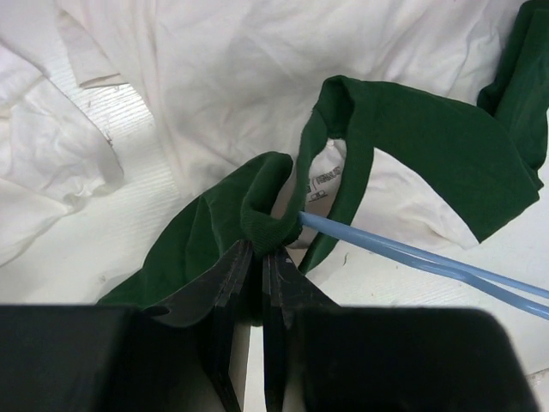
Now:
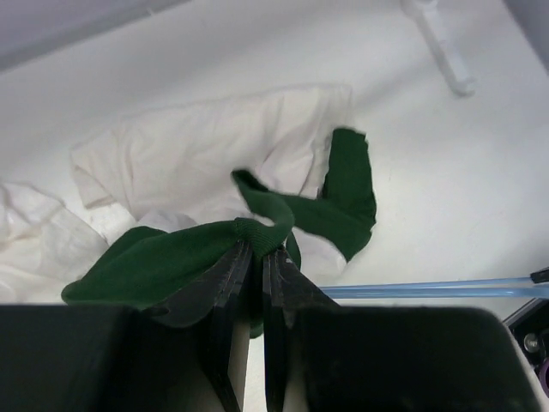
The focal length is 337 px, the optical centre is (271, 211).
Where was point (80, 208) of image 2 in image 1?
[71, 83]
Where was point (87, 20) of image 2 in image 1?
out of view
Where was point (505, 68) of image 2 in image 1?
out of view
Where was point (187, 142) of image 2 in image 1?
out of view
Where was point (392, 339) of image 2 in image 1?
on the gripper
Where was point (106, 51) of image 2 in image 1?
out of view
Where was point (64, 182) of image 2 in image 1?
[46, 34]
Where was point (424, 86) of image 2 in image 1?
out of view
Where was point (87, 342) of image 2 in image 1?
on the gripper
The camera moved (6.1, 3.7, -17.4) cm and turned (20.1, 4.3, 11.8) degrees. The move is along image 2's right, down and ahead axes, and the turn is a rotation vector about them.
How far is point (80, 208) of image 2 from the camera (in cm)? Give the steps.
In image 1: (71, 83)
Lens distortion: small
Without the rotation = (71, 83) rotated by (-20.1, -4.3, -11.8) degrees = (36, 248)
Shift in x = 36 - 80 = -44 px
Pixels from centre = 36 - 271 = -235 px
Depth = (focal length × move right - pixels from centre × move ahead) / shift = (337 × 6.1 - (-235) × (-17.4)) / (-44) = (2055.7 - 4089) / (-44) = -2033.3 / (-44) = 46.2 cm
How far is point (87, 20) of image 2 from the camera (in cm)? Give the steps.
In image 1: out of view, so can't triangulate
Depth by eye ≈ 51.2 cm
